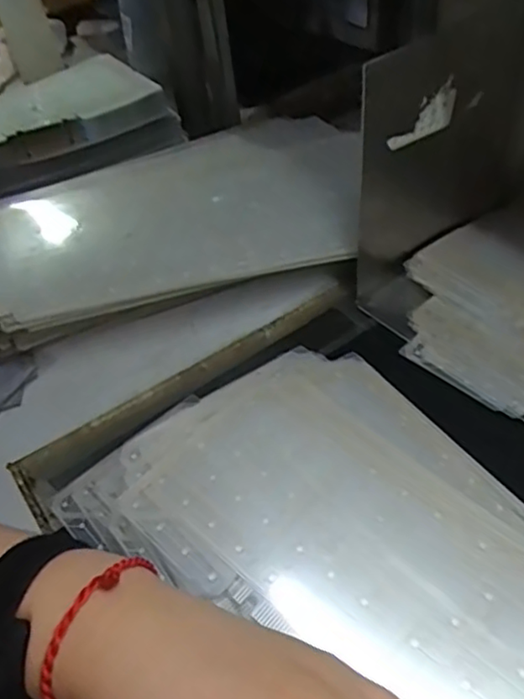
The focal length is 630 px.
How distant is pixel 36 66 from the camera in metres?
0.808

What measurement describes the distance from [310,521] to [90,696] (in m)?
0.124

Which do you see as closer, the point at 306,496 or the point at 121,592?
the point at 121,592

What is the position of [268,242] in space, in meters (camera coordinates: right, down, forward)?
(0.004, -0.075, 0.445)

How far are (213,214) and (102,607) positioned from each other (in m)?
0.295

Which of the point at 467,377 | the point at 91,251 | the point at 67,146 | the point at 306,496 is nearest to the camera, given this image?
the point at 306,496

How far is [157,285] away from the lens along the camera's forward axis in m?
0.414

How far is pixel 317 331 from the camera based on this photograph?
452 millimetres

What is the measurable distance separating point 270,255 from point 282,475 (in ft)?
0.576

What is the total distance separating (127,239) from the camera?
446 mm

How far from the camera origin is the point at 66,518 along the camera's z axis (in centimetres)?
36.0

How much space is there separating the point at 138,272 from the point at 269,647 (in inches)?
10.36

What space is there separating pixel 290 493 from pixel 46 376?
206mm

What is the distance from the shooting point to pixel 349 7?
0.767m

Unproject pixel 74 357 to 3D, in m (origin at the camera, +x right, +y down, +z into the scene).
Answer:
(-0.128, 0.006, 0.431)

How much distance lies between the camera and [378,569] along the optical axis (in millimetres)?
283

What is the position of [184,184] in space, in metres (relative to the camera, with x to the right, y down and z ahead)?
(-0.059, -0.125, 0.483)

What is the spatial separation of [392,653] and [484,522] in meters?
0.078

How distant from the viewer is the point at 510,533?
291mm

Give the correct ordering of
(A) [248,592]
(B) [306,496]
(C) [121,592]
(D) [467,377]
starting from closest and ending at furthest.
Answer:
1. (C) [121,592]
2. (A) [248,592]
3. (B) [306,496]
4. (D) [467,377]

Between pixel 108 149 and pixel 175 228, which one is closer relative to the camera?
pixel 175 228

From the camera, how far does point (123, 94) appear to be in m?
0.553

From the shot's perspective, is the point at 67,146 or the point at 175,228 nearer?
the point at 175,228
